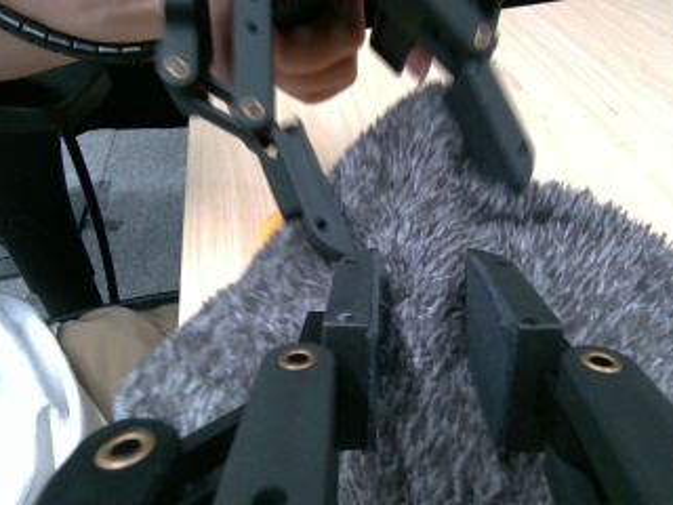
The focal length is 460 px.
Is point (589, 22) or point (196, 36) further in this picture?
point (589, 22)

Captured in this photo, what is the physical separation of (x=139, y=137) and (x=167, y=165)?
0.218 meters

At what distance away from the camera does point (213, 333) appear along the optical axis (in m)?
0.129

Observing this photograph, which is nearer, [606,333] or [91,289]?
[606,333]

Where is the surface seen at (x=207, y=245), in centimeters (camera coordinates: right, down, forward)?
(-8.2, -0.5, 29.9)

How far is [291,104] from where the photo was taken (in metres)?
0.406

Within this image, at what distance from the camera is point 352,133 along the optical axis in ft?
1.209

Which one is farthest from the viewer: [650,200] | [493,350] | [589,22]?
[589,22]

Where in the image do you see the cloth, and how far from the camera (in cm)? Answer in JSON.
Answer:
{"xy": [581, 274], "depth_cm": 11.8}

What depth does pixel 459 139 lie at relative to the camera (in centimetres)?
15.1

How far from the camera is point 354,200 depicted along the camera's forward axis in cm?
13.4

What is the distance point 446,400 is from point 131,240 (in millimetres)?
1351

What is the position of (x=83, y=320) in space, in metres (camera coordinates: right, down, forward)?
(-0.197, 0.054, 0.374)

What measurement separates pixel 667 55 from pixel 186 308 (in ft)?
1.572

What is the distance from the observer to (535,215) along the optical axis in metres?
0.135

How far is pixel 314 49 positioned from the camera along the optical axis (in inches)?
6.85

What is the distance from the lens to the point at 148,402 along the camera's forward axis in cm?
11.4

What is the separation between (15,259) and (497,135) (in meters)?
0.525
